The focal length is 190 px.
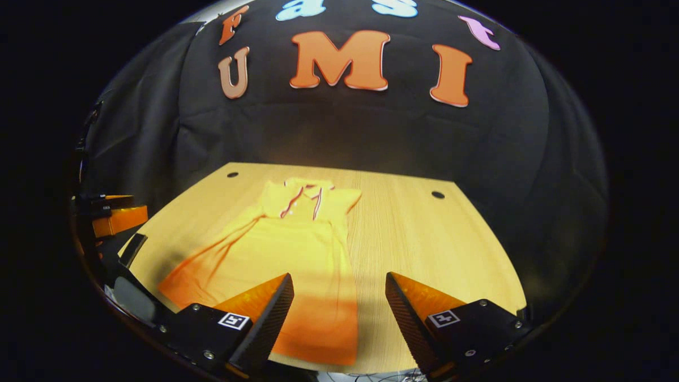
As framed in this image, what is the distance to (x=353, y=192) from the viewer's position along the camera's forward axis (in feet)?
1.840

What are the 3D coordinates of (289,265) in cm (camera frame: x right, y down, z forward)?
(-8.8, 14.8, 28.7)

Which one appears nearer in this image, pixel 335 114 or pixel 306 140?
pixel 335 114

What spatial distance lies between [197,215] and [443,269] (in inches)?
24.30

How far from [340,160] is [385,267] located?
1.733ft

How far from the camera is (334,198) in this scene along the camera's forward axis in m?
0.519

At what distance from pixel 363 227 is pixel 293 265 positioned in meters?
0.191

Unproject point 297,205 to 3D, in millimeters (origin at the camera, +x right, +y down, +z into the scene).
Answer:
(-111, 42, 474)

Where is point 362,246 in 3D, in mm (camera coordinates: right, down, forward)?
(47, 127, 350)

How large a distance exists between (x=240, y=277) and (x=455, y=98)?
83.9cm

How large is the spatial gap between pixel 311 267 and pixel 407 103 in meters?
0.629

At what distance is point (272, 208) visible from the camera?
1.446 ft

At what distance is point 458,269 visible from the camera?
279mm

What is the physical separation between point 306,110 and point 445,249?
66.7 cm

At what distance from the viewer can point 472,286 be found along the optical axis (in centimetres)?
23.2

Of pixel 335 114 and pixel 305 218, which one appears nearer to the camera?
pixel 305 218

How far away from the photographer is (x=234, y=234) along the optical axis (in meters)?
0.331

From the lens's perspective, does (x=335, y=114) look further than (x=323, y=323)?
Yes

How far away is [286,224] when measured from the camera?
390 millimetres

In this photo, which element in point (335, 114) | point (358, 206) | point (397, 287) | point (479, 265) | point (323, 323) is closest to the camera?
point (397, 287)

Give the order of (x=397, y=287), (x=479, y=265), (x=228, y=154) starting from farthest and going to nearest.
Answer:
(x=228, y=154) > (x=479, y=265) > (x=397, y=287)

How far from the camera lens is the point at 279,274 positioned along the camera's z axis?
0.265 meters

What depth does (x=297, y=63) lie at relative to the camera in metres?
0.494
